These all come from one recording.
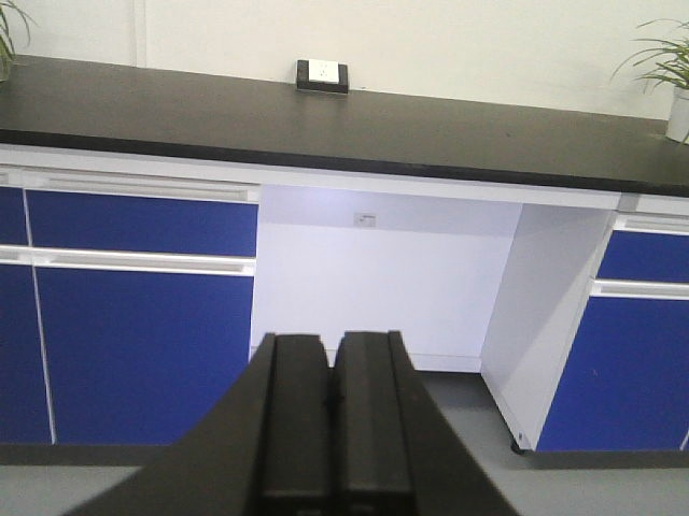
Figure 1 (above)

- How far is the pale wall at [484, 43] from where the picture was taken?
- The camera is 5.1 ft from the pale wall at [484, 43].
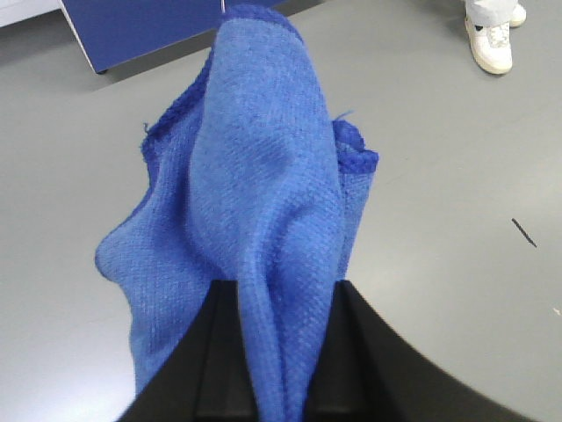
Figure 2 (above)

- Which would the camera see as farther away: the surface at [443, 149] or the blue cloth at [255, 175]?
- My answer is the surface at [443, 149].
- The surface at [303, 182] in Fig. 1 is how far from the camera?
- The camera is 3.1 ft from the surface at [303, 182] in Fig. 1.
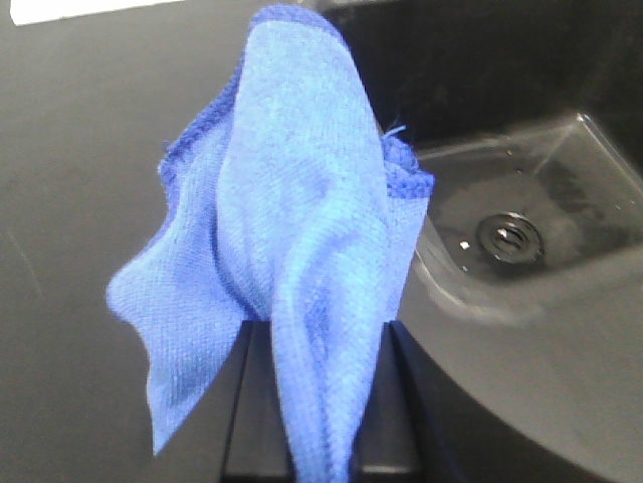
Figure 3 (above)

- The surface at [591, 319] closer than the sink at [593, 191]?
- yes
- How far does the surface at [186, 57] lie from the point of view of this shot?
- It's 1.7 ft away.
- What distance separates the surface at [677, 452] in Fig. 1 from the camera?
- Roughly 4.8 ft from the viewpoint.
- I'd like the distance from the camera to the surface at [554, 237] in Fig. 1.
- It's about 4.1 ft away.
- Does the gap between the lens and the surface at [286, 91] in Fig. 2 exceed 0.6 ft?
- no
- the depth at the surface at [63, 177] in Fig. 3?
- Approximately 1.3 ft.
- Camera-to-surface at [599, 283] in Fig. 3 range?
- Around 1.1 ft.
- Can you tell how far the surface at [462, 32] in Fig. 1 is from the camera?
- Close to 5.1 ft.
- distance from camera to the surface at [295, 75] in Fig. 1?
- Maybe 5.0 ft.
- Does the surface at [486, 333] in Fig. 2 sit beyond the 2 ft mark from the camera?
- yes
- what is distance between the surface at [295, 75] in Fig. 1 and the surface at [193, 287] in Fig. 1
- About 2.5 ft apart.
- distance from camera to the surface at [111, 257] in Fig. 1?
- About 3.2 ft from the camera.
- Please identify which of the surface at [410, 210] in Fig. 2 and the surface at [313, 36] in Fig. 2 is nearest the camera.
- That's the surface at [410, 210] in Fig. 2.
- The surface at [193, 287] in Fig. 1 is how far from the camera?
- Roughly 3.3 ft.
